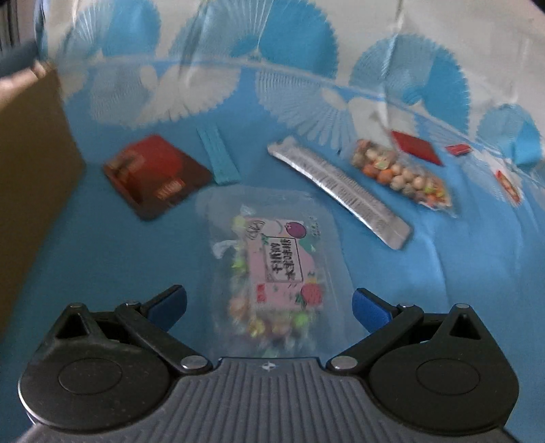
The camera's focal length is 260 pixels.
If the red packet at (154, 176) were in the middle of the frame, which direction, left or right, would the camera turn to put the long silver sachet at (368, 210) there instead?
Right.
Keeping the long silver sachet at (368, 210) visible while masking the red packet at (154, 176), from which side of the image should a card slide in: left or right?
Left.
